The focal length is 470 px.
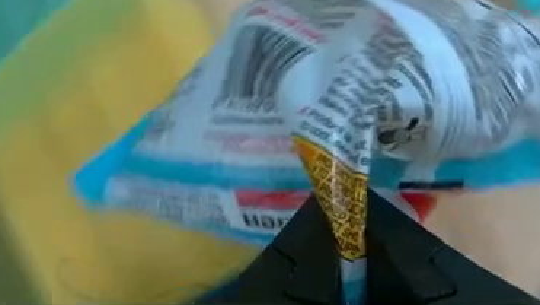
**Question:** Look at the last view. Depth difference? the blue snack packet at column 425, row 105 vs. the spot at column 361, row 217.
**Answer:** How much farther the blue snack packet at column 425, row 105 is than the spot at column 361, row 217 from the camera: 21 mm.

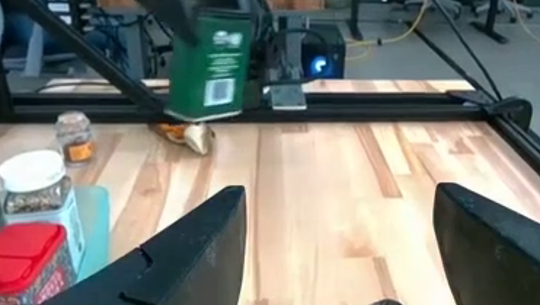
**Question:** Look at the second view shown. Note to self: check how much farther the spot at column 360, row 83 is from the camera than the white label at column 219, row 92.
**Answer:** Along the optical axis, the spot at column 360, row 83 is offset behind the white label at column 219, row 92 by 496 mm.

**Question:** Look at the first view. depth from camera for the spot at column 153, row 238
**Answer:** Relative to the camera, the spot at column 153, row 238 sits at a depth of 361 mm.

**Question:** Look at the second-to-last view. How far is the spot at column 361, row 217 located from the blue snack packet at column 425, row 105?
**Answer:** The 3D distance between the spot at column 361, row 217 and the blue snack packet at column 425, row 105 comes to 37 mm.

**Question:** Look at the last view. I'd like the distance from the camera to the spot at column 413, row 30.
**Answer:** The spot at column 413, row 30 has a depth from the camera of 4079 mm.

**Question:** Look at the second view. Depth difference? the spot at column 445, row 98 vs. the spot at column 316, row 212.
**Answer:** The spot at column 445, row 98 is more remote from the camera than the spot at column 316, row 212 by 237 mm.

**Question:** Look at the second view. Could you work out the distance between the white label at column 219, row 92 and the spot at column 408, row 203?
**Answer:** The straight-line distance between the white label at column 219, row 92 and the spot at column 408, row 203 is 279 mm.

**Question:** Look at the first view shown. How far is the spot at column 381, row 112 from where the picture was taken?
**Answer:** Measured from the camera, the spot at column 381, row 112 is 104 mm away.

